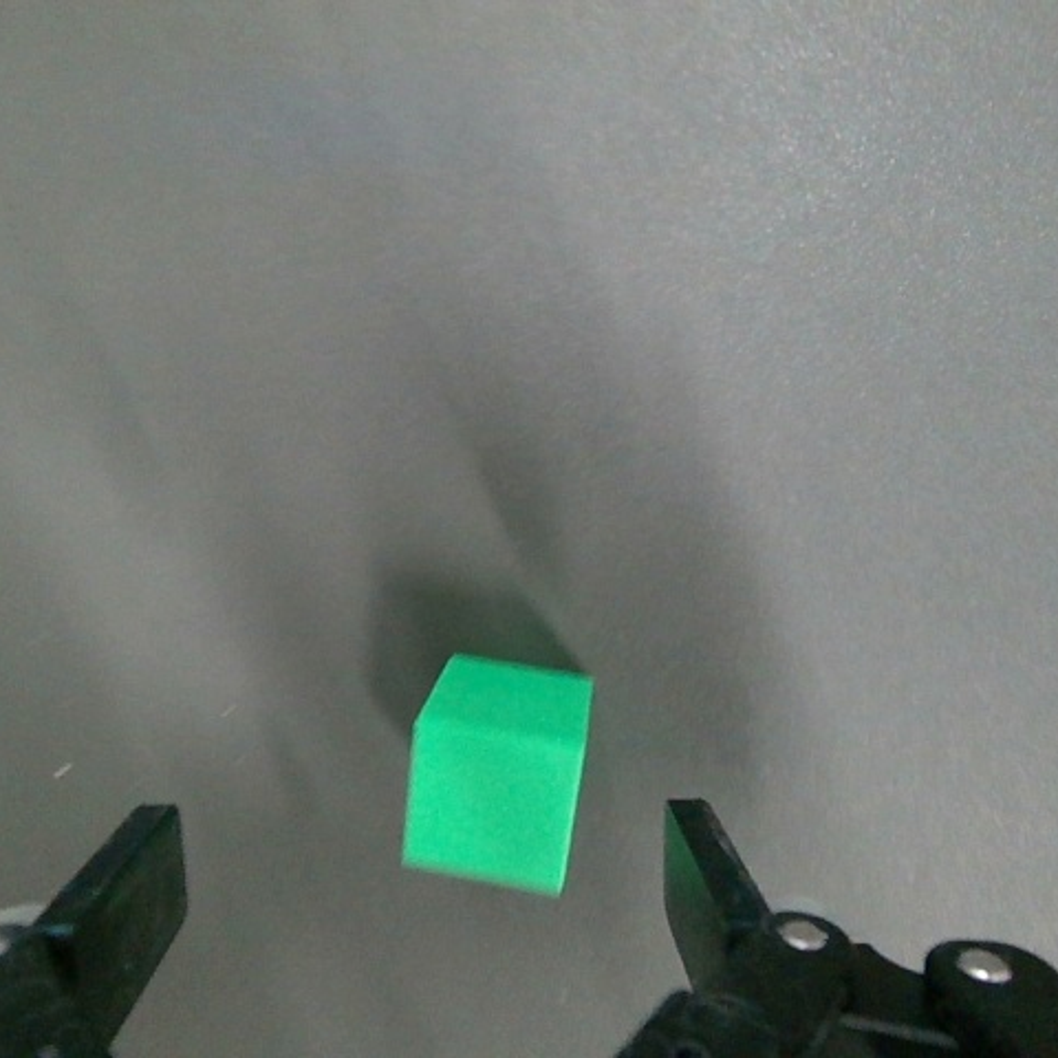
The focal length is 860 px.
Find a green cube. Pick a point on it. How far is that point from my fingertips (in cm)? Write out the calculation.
Where the fingertips would meet: pixel (427, 861), depth ≈ 16.4 cm
Green cube: pixel (501, 728), depth ≈ 17.5 cm
Forward = object depth − fingertip depth = 17.5 − 16.4 = 1.1 cm
Right of the fingertips ≈ 1.5 cm
Down from the fingertips ≈ -2.3 cm
Distance = √(forward² + right² + down²) = √(1.1² + 1.5² + (-2.3)²) = 3.0 cm
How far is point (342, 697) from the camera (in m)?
0.214
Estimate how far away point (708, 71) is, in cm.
16.7
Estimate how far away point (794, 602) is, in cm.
18.9
